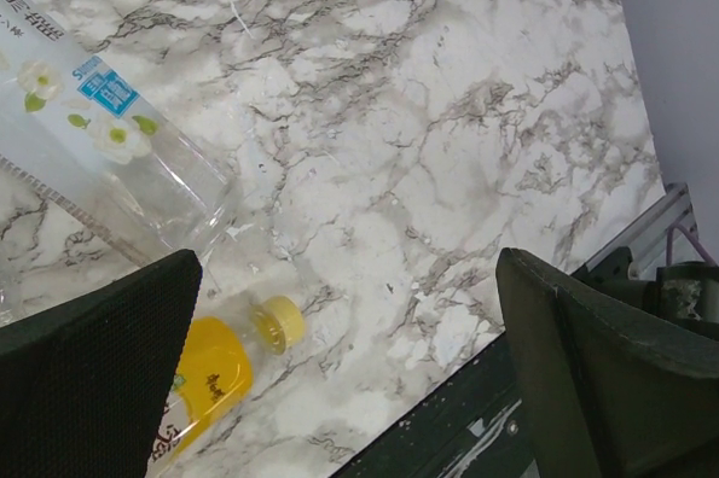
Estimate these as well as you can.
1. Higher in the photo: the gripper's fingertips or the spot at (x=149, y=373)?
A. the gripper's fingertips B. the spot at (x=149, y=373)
A
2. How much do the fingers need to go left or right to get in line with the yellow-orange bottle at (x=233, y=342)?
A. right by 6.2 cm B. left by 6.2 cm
B
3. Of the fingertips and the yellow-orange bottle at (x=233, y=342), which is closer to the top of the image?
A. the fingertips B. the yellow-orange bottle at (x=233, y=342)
A
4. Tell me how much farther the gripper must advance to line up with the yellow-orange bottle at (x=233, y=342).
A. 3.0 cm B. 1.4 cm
A
